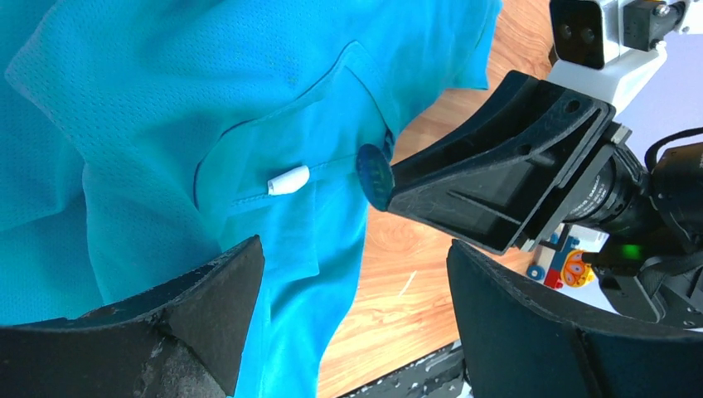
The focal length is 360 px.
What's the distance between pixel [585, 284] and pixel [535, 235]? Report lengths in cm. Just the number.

46.8

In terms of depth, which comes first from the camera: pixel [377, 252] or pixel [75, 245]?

pixel [75, 245]

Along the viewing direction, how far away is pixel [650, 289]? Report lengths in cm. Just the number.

25.0

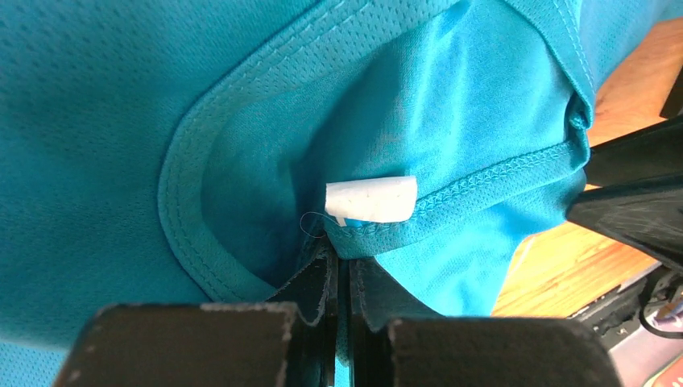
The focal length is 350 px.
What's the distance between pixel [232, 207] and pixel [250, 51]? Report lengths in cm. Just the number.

4.8

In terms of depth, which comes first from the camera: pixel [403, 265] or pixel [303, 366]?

pixel [303, 366]

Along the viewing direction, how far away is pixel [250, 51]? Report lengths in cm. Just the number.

9.1

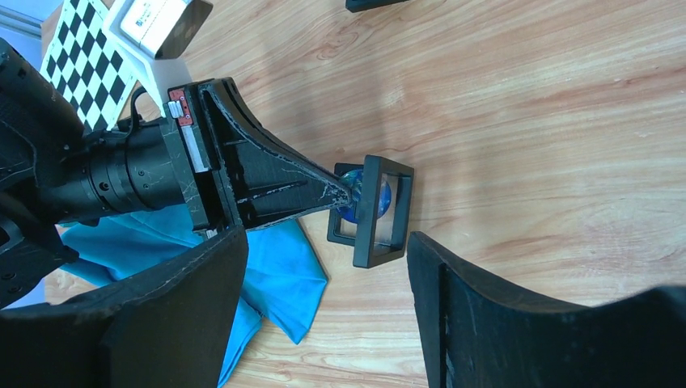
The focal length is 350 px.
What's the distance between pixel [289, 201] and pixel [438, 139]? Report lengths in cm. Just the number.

12.4

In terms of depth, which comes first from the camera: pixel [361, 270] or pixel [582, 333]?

pixel [582, 333]

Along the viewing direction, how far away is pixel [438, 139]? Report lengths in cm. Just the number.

26.9

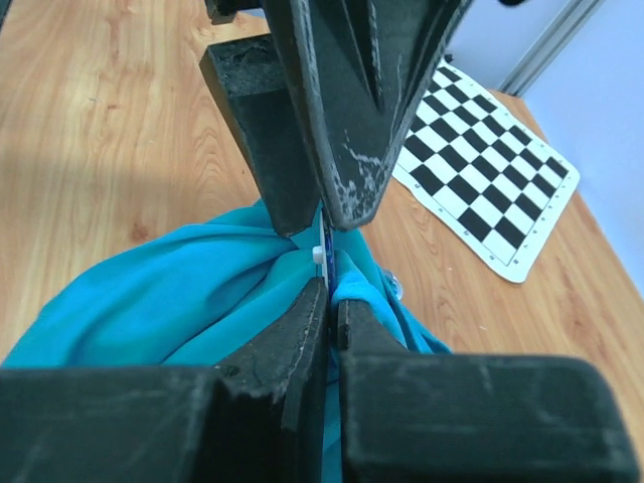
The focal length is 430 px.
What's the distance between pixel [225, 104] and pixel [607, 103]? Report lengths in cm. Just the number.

65.5

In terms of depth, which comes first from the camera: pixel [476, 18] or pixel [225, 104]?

pixel [225, 104]

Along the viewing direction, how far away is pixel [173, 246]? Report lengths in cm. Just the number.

23.9

